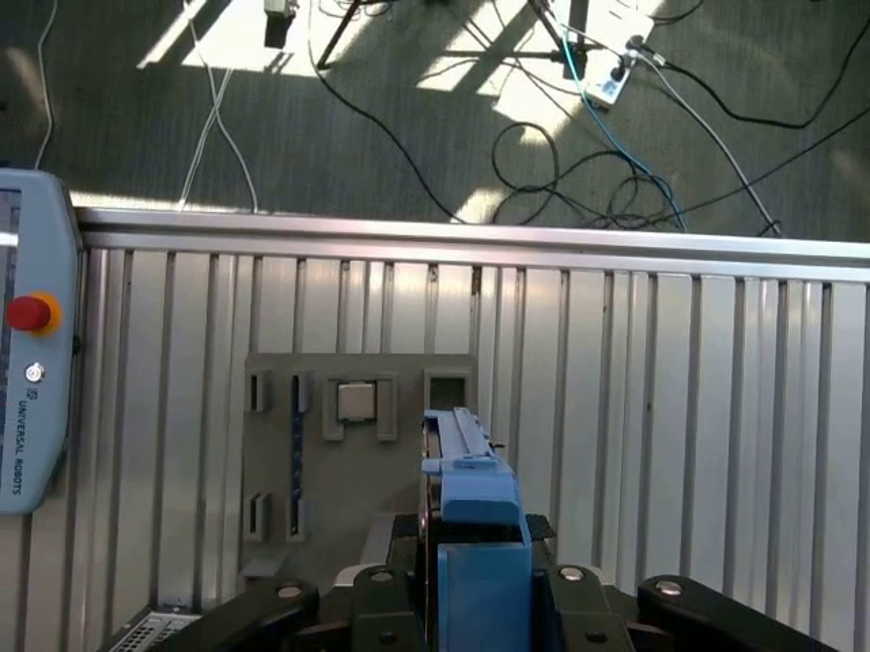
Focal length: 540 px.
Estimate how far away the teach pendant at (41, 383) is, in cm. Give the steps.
Physical size ≈ 28.5 cm
Edge pixels: (41, 171), (41, 501)
Size in the image = 501 - 171 = 330 px
Depth = focal length · physical size / size in the image = 540 · 28.5 / 330 = 46.6 cm
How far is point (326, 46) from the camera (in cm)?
134.0
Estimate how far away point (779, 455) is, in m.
0.486
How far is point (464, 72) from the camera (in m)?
1.338
